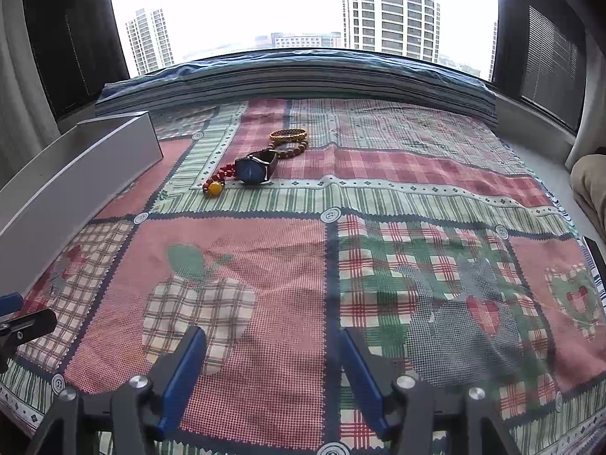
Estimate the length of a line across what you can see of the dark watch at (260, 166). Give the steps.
Real size ≈ 5.3 cm
Opposite edges: (235, 166), (275, 166)
Apparent size = 275 − 235 = 40 px
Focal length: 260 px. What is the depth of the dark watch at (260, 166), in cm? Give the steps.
Distance = focal length × real size ÷ apparent size = 260 × 5.3 ÷ 40 = 34.5 cm
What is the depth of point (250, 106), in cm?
53.3
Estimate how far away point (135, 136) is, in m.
0.355
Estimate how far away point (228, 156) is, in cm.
39.7
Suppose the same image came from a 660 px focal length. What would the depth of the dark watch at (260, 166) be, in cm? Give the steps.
Distance = focal length × real size ÷ apparent size = 660 × 5.3 ÷ 40 = 87.5 cm
